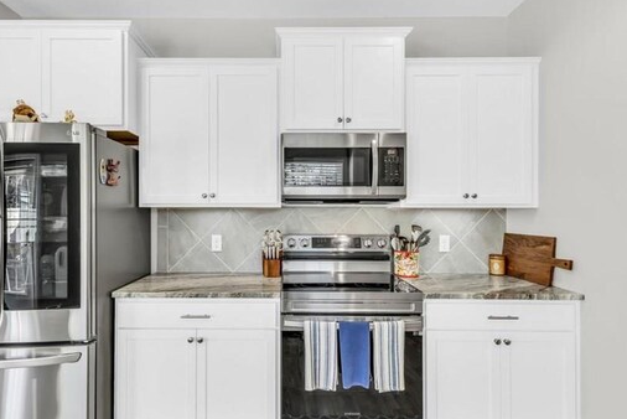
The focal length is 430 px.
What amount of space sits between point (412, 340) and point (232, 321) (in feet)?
3.28

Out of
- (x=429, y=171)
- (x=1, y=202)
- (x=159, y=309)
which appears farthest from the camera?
(x=429, y=171)

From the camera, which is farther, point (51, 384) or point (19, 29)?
point (19, 29)

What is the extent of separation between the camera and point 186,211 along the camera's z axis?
303 centimetres

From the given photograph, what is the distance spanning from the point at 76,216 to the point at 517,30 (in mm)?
3090

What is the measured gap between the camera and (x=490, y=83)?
9.30ft

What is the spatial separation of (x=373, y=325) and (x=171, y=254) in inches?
61.1

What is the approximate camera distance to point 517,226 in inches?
121

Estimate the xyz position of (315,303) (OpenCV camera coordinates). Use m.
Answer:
(0.01, 0.52, 2.36)

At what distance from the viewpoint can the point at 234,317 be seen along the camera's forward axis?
237 cm

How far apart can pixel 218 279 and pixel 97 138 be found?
1.15 meters

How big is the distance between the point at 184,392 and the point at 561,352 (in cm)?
213

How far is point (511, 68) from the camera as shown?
9.32 ft

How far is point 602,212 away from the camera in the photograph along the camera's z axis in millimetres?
2298

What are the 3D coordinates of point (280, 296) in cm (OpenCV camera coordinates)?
(-19, 49, 239)

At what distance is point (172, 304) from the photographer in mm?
2344

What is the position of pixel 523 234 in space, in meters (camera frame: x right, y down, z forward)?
(1.41, 0.17, 2.99)

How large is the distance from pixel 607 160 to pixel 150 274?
2.82 metres

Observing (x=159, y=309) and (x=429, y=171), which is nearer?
(x=159, y=309)

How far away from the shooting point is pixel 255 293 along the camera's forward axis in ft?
7.78

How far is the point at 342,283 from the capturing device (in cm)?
292

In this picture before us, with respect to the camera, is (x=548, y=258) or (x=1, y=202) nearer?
(x=1, y=202)

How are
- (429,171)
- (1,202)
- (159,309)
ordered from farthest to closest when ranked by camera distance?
(429,171)
(159,309)
(1,202)
